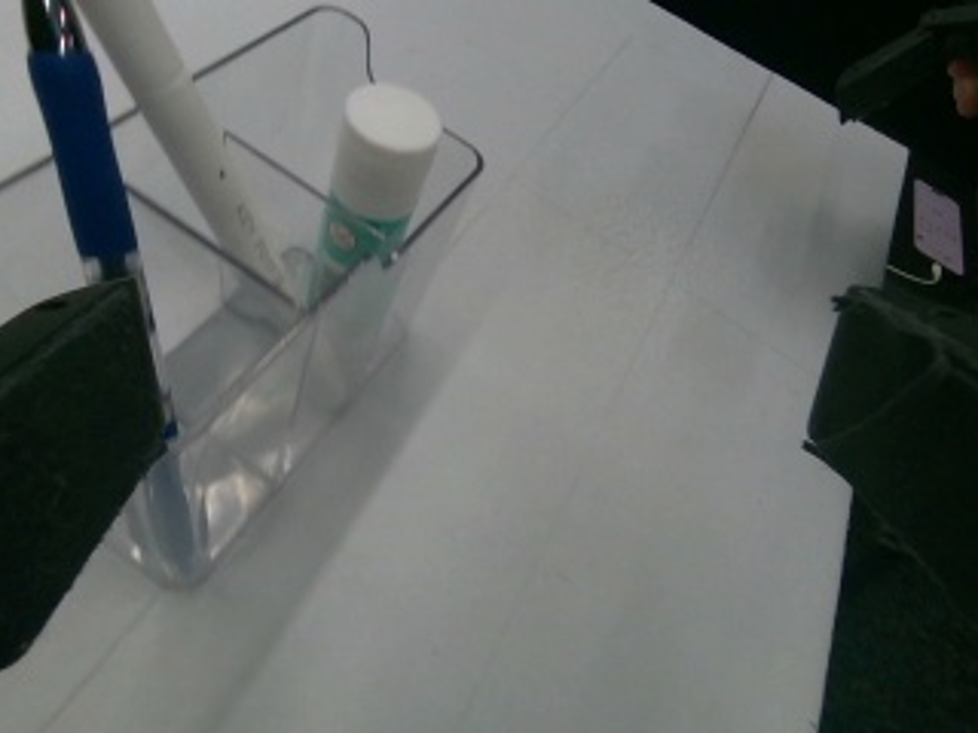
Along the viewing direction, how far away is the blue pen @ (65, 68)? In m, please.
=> Depth: 0.116 m.
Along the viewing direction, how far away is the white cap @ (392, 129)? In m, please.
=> Depth: 0.168 m.
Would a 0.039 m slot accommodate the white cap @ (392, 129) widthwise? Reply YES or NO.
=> YES
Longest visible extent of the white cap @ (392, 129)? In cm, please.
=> I'd guess 3.4 cm.
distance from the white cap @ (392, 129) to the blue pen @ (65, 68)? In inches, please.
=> I get 3.0 in.
